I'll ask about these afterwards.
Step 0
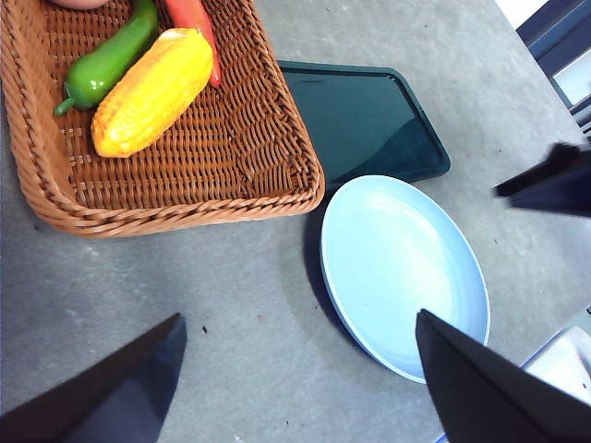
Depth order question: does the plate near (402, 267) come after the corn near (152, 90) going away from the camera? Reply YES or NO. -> YES
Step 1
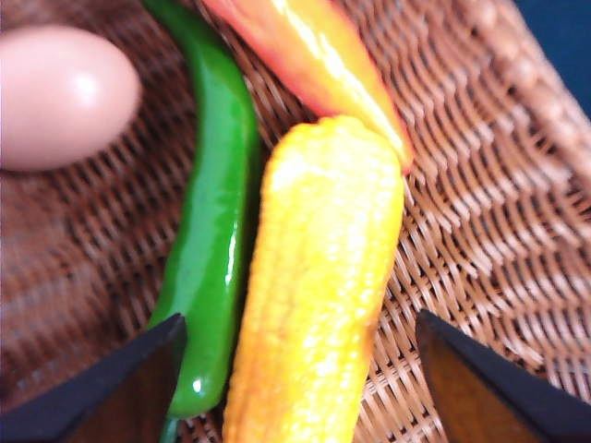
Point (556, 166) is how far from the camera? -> 13.6 cm
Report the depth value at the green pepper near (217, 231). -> 13.9 cm
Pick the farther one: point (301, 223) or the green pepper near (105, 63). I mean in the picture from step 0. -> point (301, 223)
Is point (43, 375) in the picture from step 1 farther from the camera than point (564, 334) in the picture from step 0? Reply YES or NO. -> NO
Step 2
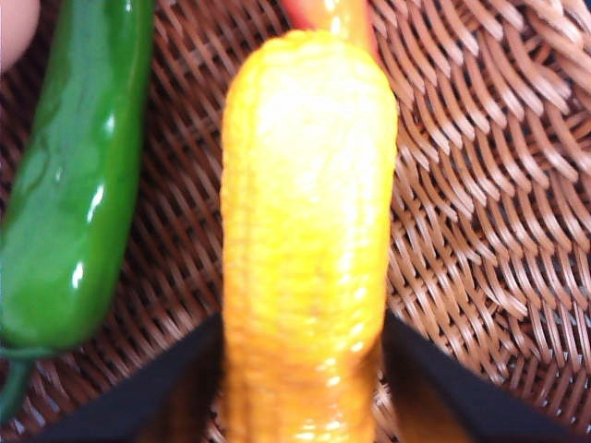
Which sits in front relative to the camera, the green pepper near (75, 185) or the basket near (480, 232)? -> the green pepper
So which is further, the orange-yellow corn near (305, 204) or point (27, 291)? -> point (27, 291)
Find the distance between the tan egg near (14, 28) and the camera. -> 12.1 cm
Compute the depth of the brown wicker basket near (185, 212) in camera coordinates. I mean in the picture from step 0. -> 25.2 cm
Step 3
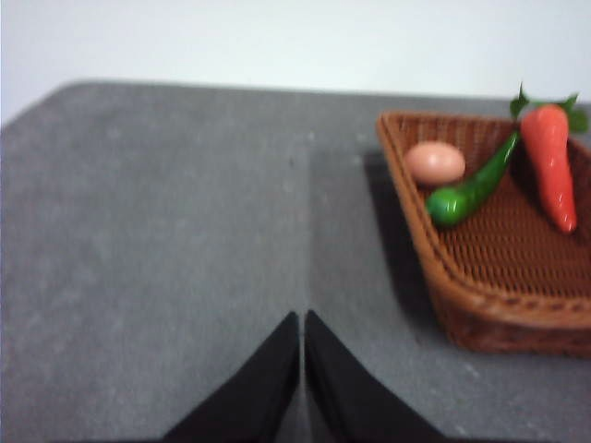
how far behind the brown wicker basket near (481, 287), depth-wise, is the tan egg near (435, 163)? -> 18.7 cm
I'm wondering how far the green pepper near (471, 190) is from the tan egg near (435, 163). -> 5.4 cm
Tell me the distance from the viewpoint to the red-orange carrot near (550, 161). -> 39.1 cm
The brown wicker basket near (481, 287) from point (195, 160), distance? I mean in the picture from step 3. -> 34.7 cm
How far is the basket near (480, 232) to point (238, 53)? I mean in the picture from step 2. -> 11.0 cm
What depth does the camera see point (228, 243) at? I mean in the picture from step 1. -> 13.9 cm
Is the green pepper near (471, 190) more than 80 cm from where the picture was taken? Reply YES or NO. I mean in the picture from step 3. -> NO
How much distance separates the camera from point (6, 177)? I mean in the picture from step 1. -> 15.5 cm
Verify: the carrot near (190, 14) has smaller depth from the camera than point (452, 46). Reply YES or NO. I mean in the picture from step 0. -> YES
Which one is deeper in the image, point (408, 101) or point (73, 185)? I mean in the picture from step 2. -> point (408, 101)
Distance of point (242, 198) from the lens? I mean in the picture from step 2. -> 9.7 cm
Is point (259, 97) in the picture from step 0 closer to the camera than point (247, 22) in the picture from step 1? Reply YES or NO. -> NO
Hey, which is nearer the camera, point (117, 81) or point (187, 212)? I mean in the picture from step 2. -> point (117, 81)
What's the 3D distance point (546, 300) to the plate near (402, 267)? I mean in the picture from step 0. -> 24.1 cm
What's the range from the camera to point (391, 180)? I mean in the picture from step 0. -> 42.9 cm
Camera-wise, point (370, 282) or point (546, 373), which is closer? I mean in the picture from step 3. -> point (546, 373)
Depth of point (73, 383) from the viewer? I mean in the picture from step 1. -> 8.3 cm
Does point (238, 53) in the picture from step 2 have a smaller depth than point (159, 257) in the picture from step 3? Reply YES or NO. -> YES
